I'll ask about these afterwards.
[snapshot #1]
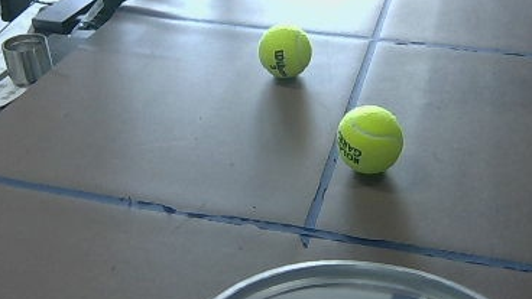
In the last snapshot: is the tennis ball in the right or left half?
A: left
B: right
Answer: B
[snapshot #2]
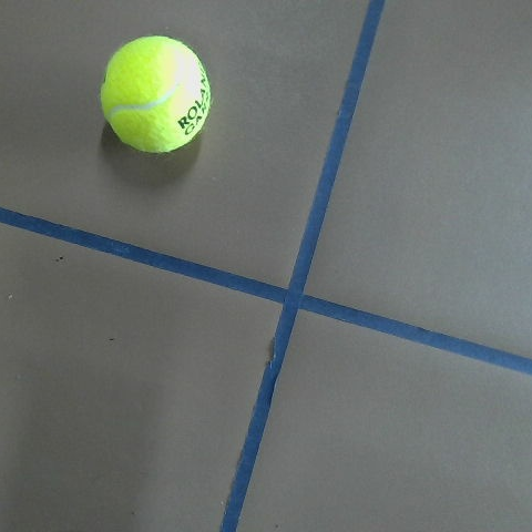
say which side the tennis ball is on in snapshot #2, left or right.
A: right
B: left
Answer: B
